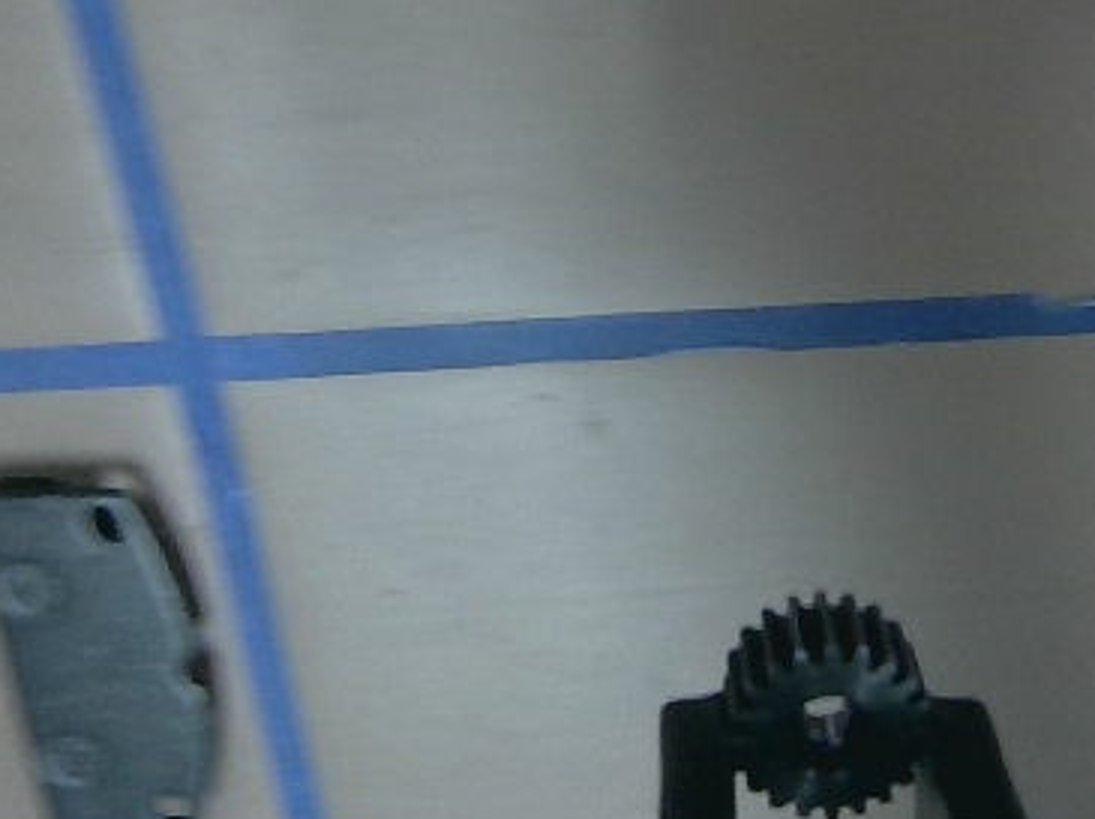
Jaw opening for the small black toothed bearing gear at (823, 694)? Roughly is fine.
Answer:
2 cm
